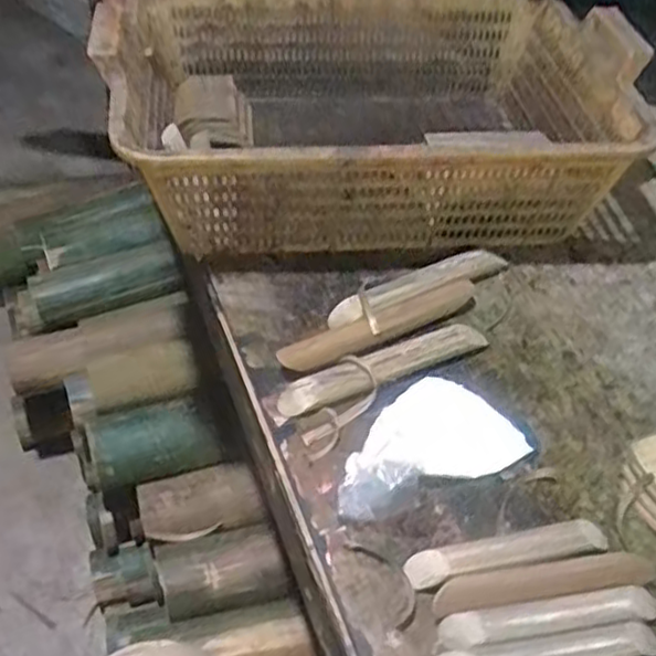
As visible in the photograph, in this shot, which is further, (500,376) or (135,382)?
(135,382)

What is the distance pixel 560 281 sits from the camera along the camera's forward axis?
23.81 inches

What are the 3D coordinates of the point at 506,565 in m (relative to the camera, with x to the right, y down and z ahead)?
(0.095, 0.126, 0.413)

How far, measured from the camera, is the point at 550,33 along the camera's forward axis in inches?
27.83

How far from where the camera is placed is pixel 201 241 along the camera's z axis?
58.8 cm

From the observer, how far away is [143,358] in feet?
2.980

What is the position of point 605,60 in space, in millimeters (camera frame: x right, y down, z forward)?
(221, -214, 623)

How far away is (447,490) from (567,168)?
0.250 meters

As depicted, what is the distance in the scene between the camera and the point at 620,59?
1.983 ft

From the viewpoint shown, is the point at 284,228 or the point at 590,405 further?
the point at 284,228

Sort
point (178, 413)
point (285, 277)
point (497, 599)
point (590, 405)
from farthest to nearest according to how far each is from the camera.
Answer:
point (178, 413)
point (285, 277)
point (590, 405)
point (497, 599)

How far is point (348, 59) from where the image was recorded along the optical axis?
2.481 ft

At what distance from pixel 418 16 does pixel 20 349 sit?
69.7 cm

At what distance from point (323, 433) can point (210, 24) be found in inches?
17.11

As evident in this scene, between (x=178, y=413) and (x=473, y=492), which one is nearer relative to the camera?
(x=473, y=492)

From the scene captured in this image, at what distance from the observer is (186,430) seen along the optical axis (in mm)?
812

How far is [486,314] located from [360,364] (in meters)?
0.115

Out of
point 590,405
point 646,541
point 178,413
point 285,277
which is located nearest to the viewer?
point 646,541

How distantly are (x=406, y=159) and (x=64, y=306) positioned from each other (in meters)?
0.634

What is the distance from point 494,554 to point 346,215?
27.1cm

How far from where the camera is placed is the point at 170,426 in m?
0.812

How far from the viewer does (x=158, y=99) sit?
0.640 metres

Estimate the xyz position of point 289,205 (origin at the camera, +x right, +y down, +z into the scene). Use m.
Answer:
(-0.028, -0.088, 0.561)
